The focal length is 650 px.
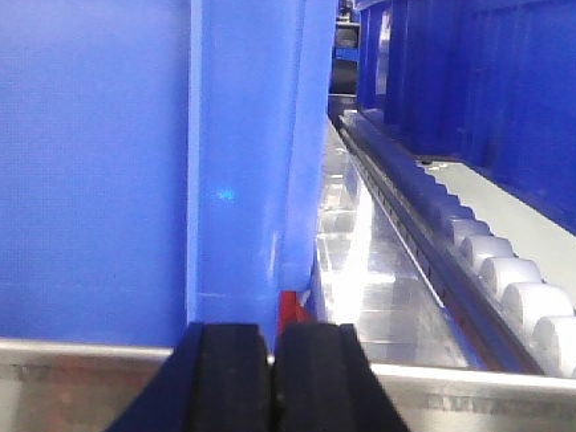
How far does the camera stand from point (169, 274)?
212mm

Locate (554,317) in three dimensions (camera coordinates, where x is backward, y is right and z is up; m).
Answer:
(-0.348, 0.136, -0.052)

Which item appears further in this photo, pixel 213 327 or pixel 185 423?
pixel 213 327

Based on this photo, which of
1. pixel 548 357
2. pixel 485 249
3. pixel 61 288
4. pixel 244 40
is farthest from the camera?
pixel 485 249

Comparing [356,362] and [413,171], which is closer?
[356,362]

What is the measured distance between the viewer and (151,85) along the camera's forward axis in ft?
0.617

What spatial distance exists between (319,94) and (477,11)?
1.275 feet

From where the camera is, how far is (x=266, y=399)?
0.295ft

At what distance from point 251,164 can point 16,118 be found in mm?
70

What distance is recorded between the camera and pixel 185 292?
21.3 cm

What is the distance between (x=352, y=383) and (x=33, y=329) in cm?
15.5

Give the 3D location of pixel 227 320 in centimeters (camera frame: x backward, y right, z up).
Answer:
(-20.6, -1.9, -3.3)

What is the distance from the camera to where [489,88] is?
0.504 meters

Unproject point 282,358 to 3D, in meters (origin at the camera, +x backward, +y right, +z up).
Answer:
(-0.097, -0.001, -0.021)

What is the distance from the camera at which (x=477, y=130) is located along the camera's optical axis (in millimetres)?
518

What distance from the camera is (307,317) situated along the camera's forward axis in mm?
220

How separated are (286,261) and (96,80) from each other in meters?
0.086

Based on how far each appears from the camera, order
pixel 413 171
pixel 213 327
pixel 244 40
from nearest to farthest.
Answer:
pixel 213 327, pixel 244 40, pixel 413 171

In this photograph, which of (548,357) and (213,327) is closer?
(213,327)

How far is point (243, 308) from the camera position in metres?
0.217

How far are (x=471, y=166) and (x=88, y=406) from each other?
0.397 metres

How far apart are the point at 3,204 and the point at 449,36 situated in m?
0.487

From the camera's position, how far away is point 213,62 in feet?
0.587
